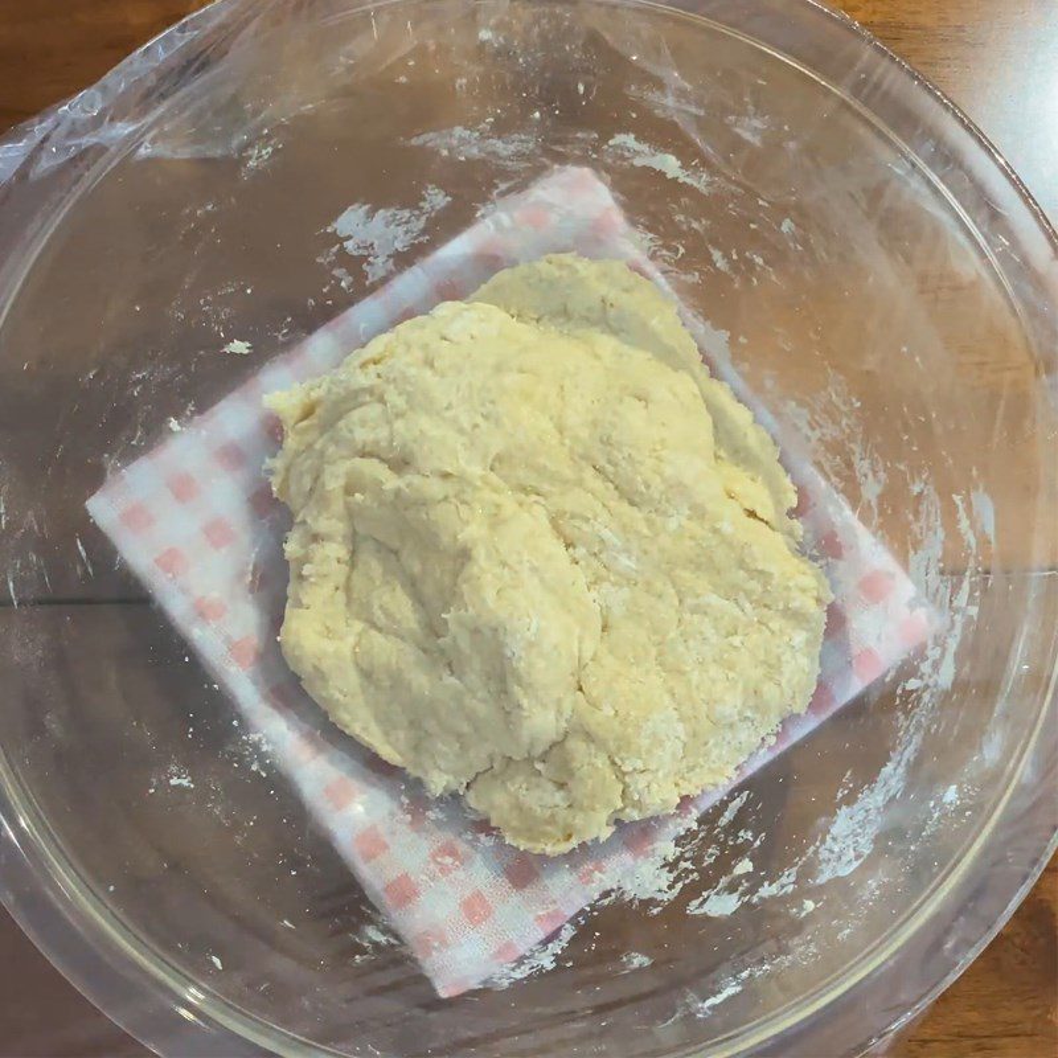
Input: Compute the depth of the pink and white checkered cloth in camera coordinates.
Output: About 38.3 centimetres.
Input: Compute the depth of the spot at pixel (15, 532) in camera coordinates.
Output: About 37.4 centimetres.
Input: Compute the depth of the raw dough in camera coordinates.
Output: About 36.3 centimetres.
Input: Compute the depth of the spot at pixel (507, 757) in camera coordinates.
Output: About 37.0 centimetres.
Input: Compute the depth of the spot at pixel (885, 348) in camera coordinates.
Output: About 39.6 centimetres.
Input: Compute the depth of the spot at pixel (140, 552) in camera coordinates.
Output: About 38.5 centimetres.
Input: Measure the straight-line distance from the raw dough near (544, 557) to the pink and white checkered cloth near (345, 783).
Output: About 8.2 centimetres.
